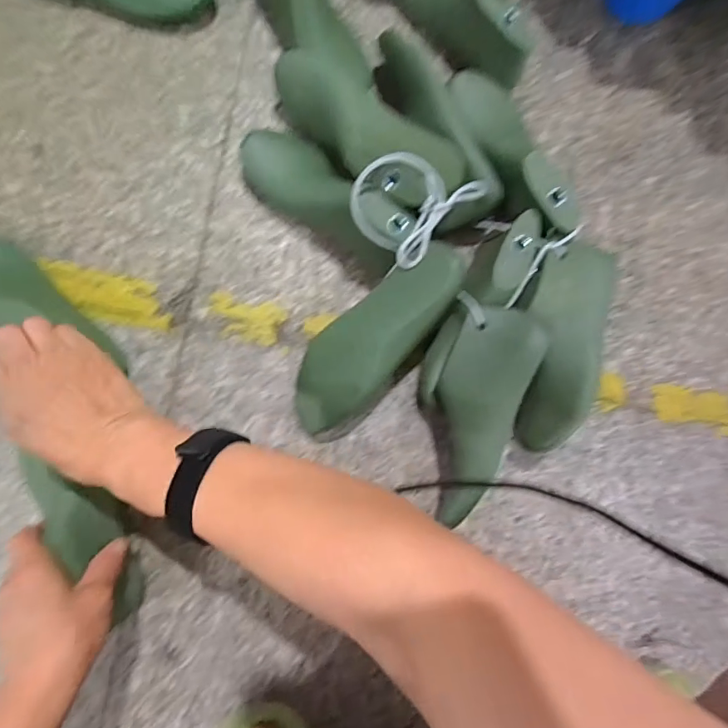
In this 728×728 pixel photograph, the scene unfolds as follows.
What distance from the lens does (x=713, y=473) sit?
51.2 centimetres

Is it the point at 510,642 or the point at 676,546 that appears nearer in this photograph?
the point at 510,642

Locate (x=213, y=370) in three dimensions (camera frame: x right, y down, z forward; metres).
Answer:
(-0.141, 0.006, 0.445)

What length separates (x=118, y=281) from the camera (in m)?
0.441

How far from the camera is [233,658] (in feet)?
1.389

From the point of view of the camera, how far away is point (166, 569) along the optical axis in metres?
0.424

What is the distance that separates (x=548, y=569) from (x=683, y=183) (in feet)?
1.477

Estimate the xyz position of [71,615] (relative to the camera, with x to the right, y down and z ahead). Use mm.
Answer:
(-188, 162, 305)

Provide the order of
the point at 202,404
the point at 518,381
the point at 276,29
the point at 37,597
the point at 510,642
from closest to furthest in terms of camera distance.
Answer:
the point at 510,642 → the point at 37,597 → the point at 518,381 → the point at 202,404 → the point at 276,29

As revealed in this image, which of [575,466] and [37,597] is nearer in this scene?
[37,597]

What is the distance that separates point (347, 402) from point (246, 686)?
271mm

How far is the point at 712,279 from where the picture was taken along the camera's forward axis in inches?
20.92

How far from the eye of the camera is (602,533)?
0.486 meters

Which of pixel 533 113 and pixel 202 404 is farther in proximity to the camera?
pixel 533 113

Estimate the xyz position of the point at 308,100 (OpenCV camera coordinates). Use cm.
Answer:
(-5.2, -24.7, 44.4)

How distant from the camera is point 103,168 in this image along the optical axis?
1.476 ft

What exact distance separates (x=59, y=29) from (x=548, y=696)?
2.088 feet

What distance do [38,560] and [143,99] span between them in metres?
0.415

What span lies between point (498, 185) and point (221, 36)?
0.316 metres

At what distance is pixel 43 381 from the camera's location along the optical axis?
12.11 inches

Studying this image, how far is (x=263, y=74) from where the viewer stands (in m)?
0.479

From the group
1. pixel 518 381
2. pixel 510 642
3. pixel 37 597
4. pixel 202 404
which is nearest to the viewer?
pixel 510 642

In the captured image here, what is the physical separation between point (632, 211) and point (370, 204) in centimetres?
31.4
